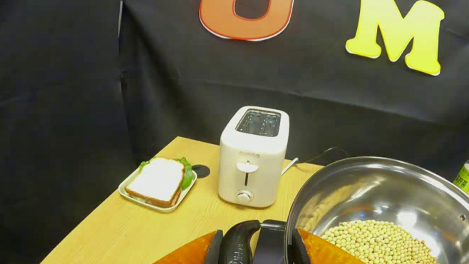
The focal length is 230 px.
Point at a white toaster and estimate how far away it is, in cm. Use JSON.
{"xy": [255, 135], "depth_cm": 40.2}
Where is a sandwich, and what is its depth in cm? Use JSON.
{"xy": [154, 186], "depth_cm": 38.5}
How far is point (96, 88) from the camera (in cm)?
53.8
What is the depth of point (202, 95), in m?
0.645
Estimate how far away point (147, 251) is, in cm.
27.9
